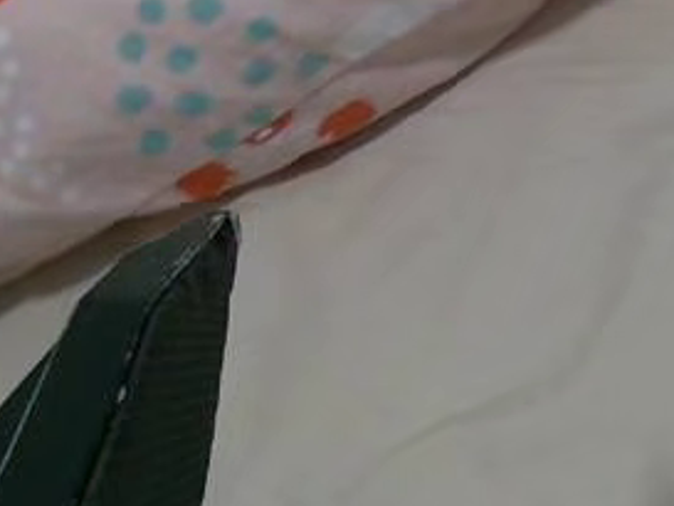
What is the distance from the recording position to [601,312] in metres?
0.38

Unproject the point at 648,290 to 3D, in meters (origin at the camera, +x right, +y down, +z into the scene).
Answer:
(0.119, 0.014, 0.376)

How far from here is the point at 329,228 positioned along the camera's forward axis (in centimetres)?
47.3

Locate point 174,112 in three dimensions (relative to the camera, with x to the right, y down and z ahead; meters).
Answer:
(-0.072, -0.064, 0.456)

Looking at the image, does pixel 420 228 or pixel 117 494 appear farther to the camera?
pixel 420 228

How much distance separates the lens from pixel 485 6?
1.421ft

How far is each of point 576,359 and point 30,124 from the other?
0.26 meters

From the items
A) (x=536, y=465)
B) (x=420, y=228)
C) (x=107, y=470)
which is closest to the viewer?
(x=107, y=470)

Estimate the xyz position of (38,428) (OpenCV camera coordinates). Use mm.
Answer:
(-22, 13, 80)

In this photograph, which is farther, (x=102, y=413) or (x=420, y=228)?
(x=420, y=228)

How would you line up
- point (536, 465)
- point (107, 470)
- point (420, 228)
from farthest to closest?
point (420, 228), point (536, 465), point (107, 470)

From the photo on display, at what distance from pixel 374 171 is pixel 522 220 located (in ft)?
0.28

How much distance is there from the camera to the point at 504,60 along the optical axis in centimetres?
47.1

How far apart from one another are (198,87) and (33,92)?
0.07 metres

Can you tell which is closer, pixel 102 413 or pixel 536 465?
pixel 102 413

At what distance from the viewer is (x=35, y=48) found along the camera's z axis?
451 millimetres

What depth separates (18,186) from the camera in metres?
0.47

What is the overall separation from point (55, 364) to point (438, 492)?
31.3 cm

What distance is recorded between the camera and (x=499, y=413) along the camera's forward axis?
384 millimetres

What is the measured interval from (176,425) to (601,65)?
38.7 centimetres

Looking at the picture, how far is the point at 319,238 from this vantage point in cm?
47.4

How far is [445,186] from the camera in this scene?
0.45 meters

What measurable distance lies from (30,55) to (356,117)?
0.15 meters
